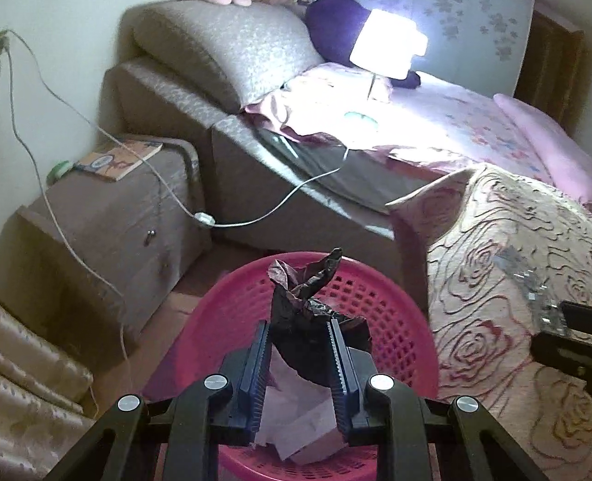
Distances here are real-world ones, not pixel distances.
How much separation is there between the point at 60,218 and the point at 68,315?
473 mm

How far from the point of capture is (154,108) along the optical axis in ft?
2.333

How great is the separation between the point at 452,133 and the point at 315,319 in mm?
987

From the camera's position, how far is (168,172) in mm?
680

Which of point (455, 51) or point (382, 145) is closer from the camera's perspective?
point (382, 145)

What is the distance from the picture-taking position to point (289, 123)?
29.83 inches

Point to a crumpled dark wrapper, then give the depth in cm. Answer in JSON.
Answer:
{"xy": [311, 304], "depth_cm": 12.4}

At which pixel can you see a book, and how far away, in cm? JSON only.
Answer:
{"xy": [120, 159], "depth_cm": 66.4}

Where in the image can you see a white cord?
(249, 221)

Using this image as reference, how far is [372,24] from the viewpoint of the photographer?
21.95 inches

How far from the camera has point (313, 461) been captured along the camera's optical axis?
0.672 ft

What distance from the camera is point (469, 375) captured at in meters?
0.182

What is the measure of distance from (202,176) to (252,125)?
21.5cm

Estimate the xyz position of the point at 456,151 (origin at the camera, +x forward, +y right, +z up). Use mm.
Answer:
(722, 475, 272)

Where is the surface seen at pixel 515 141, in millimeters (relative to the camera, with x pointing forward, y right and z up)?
(946, 986, 467)

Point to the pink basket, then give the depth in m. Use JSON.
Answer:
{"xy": [392, 323], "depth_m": 0.246}

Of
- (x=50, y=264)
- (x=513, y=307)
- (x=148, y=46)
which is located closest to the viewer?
(x=513, y=307)

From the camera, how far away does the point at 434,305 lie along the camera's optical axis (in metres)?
0.296

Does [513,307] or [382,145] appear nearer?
[513,307]

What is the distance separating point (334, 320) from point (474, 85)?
3791mm

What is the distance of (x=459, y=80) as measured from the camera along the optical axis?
262.6 centimetres
